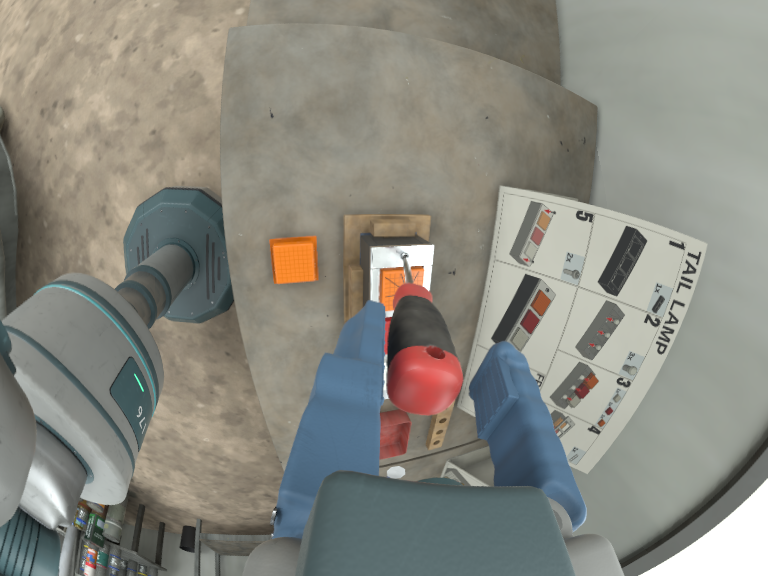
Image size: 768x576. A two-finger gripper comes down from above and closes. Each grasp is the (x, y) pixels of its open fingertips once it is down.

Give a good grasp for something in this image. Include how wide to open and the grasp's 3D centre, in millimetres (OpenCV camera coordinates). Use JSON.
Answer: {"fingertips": [[263, 262], [322, 258]], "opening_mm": 73, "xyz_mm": [-110, -33, 337]}

